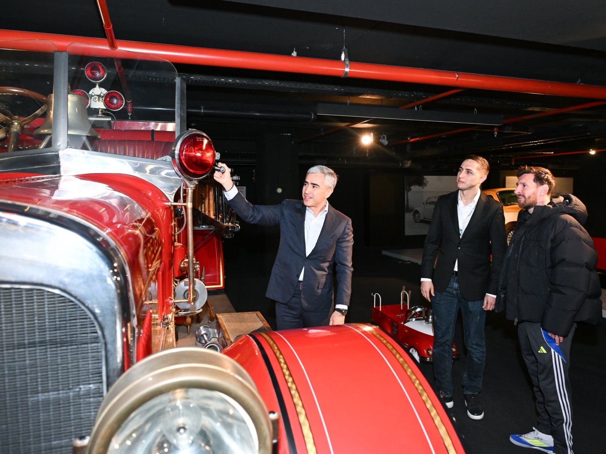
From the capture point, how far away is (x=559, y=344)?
8.76 ft

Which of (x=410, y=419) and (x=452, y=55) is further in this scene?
(x=452, y=55)

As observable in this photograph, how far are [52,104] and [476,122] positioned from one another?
6.18 m

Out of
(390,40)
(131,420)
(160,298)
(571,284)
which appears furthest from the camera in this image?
(390,40)

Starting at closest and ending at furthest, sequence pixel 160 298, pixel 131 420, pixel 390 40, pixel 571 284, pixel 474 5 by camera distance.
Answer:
1. pixel 131 420
2. pixel 160 298
3. pixel 571 284
4. pixel 474 5
5. pixel 390 40

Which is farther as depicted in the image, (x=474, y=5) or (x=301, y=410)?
(x=474, y=5)

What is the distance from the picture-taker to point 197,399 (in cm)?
84

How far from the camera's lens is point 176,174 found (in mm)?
2252

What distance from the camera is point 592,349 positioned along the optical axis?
14.7 ft

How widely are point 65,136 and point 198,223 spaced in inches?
148

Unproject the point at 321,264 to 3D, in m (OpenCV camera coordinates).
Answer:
(0.13, 0.26, 2.82)

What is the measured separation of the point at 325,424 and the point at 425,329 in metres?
2.96

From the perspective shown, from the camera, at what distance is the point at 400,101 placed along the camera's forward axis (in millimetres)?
7579

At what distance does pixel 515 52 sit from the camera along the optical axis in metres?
5.03

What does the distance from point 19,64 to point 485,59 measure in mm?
5156

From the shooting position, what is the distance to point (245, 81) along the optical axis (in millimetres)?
4887

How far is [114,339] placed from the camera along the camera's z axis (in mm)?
970

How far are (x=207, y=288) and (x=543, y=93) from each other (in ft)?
15.9

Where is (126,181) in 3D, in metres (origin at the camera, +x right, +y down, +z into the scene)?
(-0.79, -0.20, 1.85)

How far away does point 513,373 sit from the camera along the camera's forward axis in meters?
3.89

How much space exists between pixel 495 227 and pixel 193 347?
9.48 feet

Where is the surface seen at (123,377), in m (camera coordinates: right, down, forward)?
(-0.34, 0.29, 0.79)

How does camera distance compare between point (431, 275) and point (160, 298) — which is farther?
point (431, 275)
